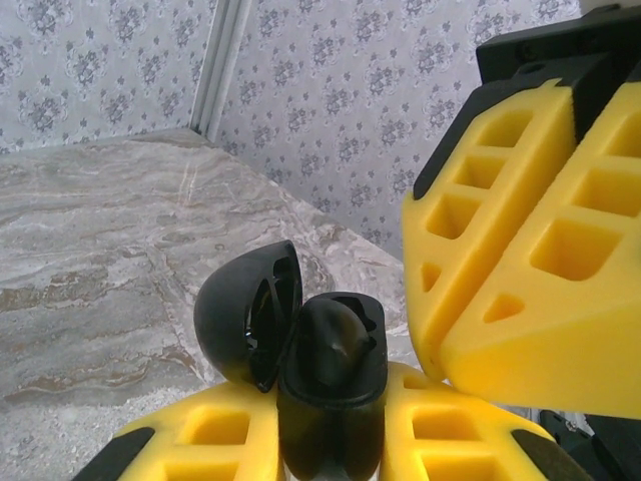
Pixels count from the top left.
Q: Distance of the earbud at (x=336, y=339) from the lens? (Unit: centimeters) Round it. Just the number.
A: 7
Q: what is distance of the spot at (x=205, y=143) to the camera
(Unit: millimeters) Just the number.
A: 745
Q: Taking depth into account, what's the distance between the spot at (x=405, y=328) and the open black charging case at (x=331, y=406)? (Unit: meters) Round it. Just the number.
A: 0.49
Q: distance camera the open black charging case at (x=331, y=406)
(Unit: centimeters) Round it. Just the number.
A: 6
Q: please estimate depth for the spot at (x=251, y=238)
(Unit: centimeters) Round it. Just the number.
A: 55
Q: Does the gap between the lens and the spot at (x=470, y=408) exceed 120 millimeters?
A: no
